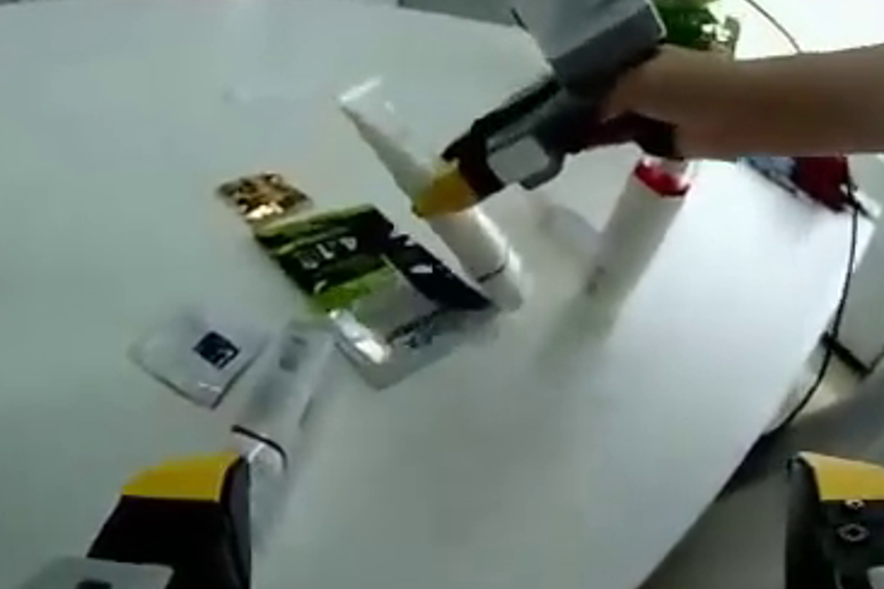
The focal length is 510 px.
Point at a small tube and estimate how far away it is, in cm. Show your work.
Location: (479, 247)
Edge pixels: (355, 87), (522, 303)
Span in pixels = sqrt((522 - 355)**2 + (303 - 87)**2) = 273 px
Physical span ~ 18.7 cm
Depth = focal length * physical span / span in pixels = 510 * 18.7 / 273 = 34.9 cm
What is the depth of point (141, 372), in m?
0.217
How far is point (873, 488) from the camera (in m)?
0.079
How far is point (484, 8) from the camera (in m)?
3.255
